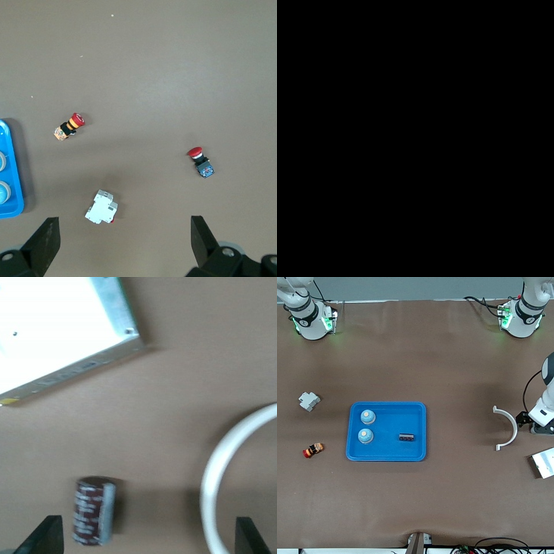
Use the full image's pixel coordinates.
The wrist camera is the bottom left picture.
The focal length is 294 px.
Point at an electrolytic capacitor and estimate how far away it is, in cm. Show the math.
Location: (94, 510)
Endpoints: (74, 509), (113, 512)
Apparent size = sqrt((113 - 74)^2 + (512 - 509)^2) = 39 px
Actual size: about 2.9 cm
Distance = focal length * actual size / apparent size = 294 * 2.9 / 39 = 21.9 cm
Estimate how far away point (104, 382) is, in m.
0.237
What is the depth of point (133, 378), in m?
0.236
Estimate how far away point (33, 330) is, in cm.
19.9
